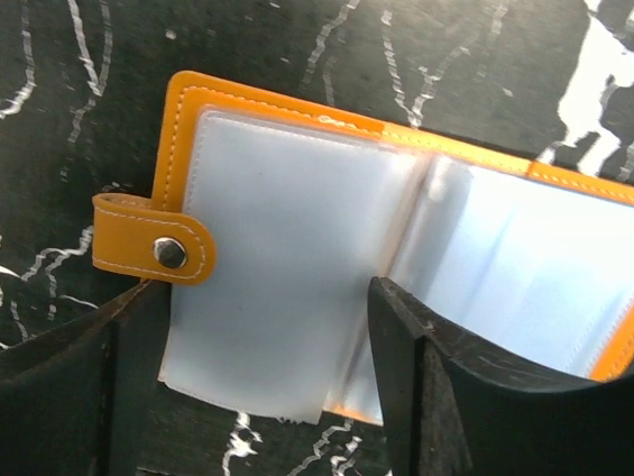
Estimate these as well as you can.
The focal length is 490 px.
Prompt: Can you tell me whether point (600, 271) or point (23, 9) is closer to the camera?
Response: point (23, 9)

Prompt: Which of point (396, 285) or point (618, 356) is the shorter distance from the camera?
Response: point (396, 285)

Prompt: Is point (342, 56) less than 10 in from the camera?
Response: yes

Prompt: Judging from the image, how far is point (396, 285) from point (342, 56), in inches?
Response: 2.5

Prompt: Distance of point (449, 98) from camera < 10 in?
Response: yes

